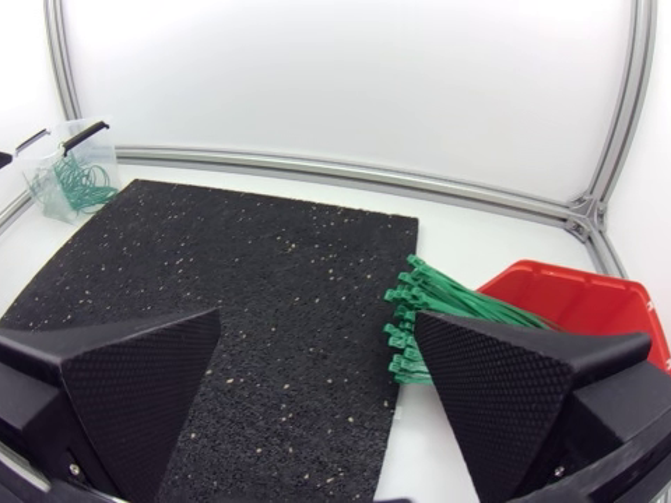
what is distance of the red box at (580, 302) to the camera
10.8 in
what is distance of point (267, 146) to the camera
24.7 in
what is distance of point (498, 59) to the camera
15.9 in
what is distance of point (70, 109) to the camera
24.0 in
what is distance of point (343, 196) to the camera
22.5 in
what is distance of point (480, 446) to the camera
2.9 in
